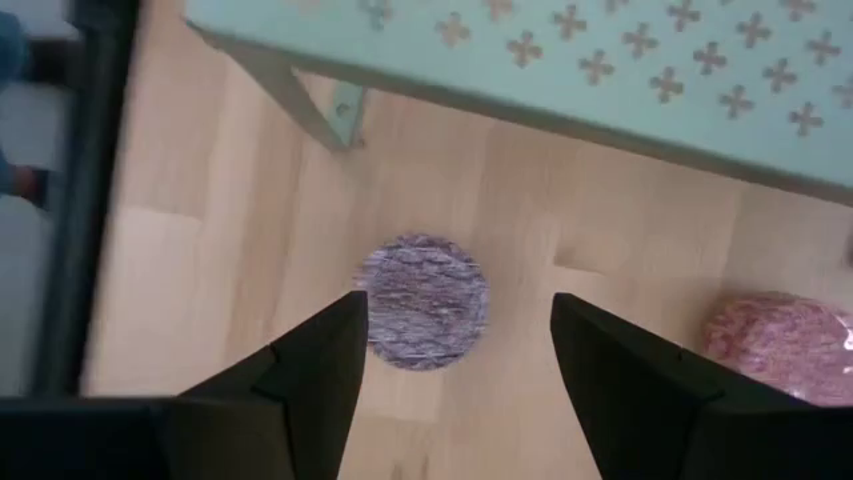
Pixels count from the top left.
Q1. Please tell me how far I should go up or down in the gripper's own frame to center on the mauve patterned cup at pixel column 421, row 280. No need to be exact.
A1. down: 1 inch

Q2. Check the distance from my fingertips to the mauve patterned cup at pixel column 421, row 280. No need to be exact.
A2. 3 inches

